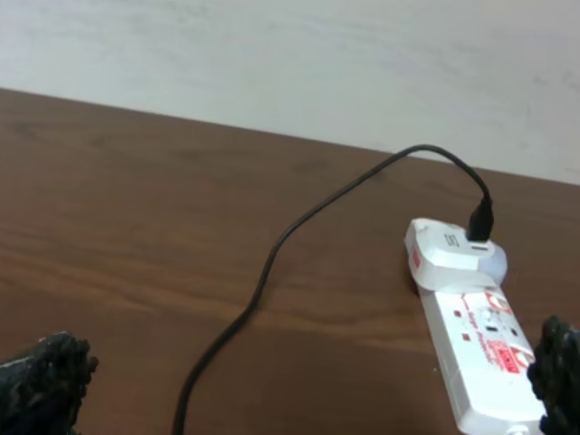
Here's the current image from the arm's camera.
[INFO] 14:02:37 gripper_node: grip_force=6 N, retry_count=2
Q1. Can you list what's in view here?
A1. A black cable, a white plug adapter, a white power strip, a brown wooden surface, a pale wall and two dark gripper tips.

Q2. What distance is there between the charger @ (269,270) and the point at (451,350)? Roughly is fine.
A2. 0.15 m

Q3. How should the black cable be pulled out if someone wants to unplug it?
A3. Grip it by the connector and pull straight out, rather than tugging on the cord.

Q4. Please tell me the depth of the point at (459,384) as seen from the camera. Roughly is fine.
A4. 0.28 m

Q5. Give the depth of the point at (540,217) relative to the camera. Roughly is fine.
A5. 0.52 m

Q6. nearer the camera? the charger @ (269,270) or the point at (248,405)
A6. The point at (248,405)

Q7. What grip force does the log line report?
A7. The log reports a grip force of 6 N.

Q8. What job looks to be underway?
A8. Plugging in or unplugging a cable

